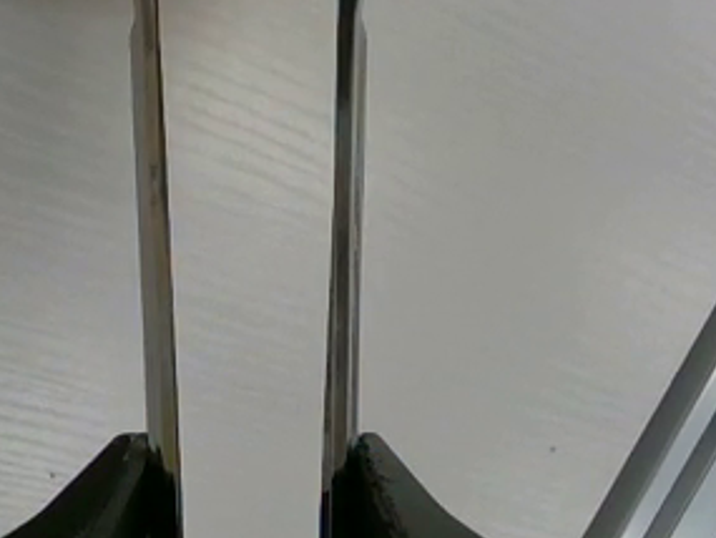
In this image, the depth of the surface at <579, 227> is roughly 28.9cm.
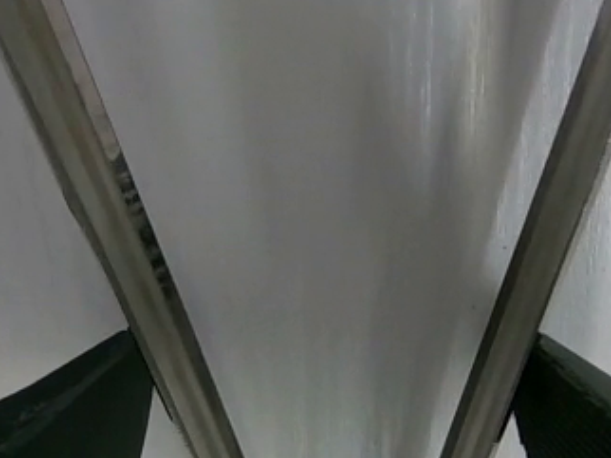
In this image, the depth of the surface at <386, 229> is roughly 13.7cm.
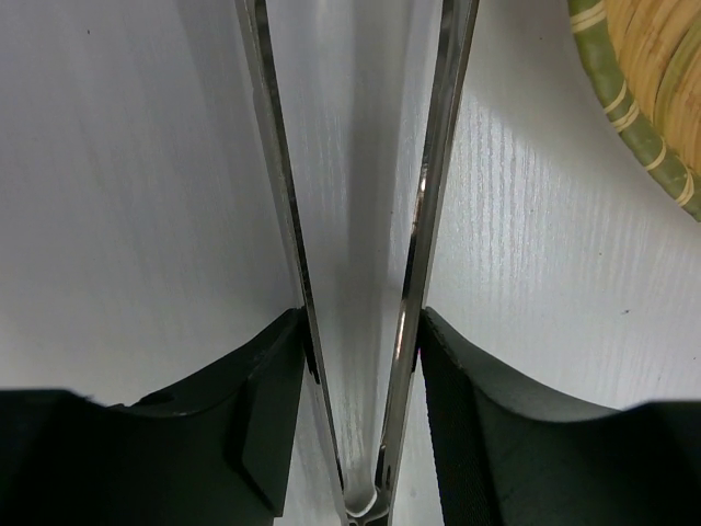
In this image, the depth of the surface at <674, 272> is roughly 17.3cm.
